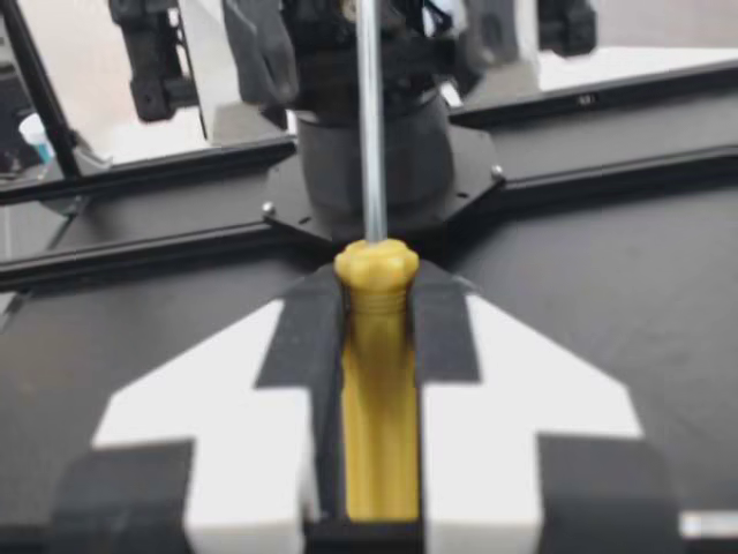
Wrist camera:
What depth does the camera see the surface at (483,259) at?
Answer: about 549 mm
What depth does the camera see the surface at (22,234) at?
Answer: about 715 mm
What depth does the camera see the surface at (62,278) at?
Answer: about 628 mm
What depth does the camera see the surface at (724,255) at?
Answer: about 508 mm
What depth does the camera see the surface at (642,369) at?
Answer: about 427 mm
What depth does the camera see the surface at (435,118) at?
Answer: about 570 mm
